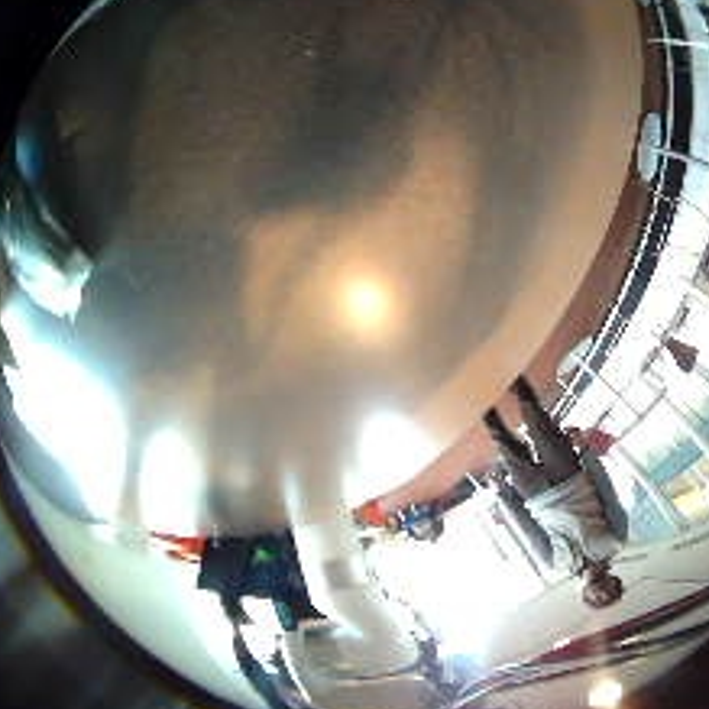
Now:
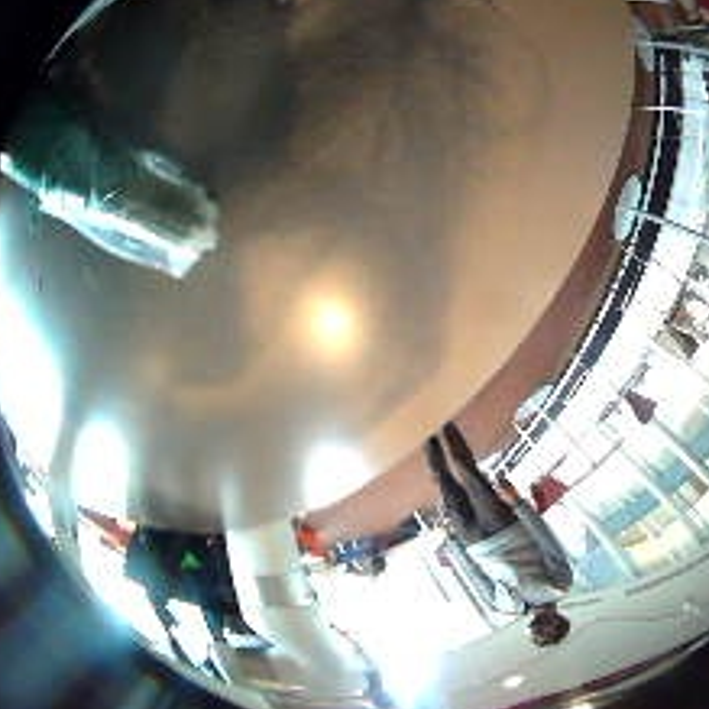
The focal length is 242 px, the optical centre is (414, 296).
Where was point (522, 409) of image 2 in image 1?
[565, 364]
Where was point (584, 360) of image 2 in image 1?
[623, 310]
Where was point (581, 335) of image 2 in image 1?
[618, 284]
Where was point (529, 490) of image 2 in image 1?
[577, 444]
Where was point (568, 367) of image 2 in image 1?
[607, 318]
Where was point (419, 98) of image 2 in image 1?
[373, 186]
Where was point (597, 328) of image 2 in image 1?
[633, 276]
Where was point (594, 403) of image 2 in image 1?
[636, 351]
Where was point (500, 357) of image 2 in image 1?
[517, 369]
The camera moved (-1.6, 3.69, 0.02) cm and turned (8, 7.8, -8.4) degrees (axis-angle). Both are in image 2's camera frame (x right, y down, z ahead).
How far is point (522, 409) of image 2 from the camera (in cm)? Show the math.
Same point in image 1: (565, 364)
Lens distortion: too large to triangulate
Depth ≈ 256.6 cm
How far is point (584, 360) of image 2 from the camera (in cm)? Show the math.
Same point in image 1: (623, 310)
Lens distortion: too large to triangulate
Depth ≈ 249.4 cm
